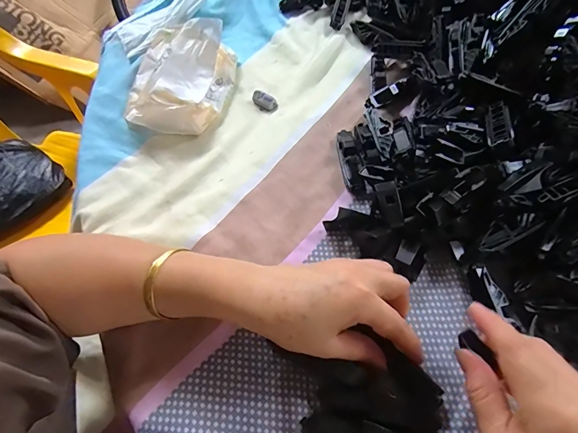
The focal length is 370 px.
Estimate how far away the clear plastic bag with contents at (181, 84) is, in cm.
42.3
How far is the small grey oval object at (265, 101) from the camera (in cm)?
42.1
